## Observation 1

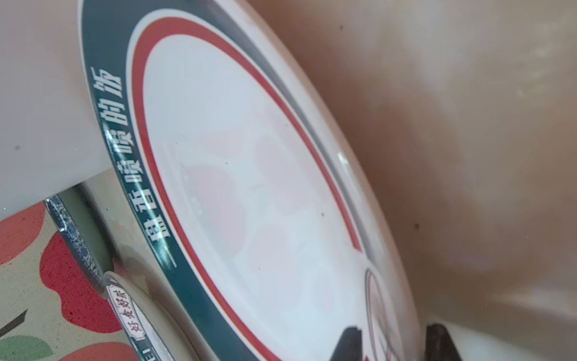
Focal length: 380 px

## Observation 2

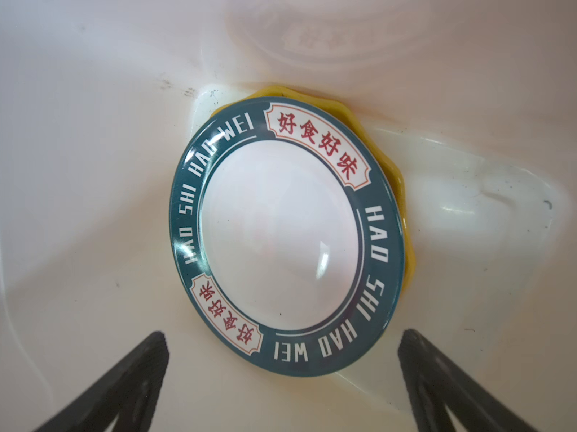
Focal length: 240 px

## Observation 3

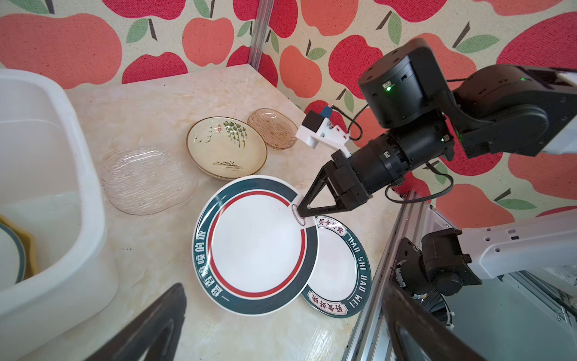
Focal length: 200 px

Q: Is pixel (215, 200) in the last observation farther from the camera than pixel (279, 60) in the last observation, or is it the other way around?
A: Farther: pixel (279, 60) in the last observation
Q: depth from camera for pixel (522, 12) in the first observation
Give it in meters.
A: 0.051 m from the camera.
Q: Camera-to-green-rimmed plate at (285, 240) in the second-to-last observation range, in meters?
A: 0.173 m from the camera.
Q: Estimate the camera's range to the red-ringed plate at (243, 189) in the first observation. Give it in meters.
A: The depth is 0.147 m.
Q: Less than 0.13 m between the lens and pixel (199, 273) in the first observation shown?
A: no
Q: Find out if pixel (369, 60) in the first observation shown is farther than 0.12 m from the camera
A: no
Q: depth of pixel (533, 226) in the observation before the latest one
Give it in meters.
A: Estimated at 0.140 m.
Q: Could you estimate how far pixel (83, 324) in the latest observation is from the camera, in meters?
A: It's roughly 0.247 m from the lens.
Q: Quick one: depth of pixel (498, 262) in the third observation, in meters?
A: Around 0.306 m.
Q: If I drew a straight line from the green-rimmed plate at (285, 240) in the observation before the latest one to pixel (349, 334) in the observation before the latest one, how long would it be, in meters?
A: Somewhere around 0.070 m.
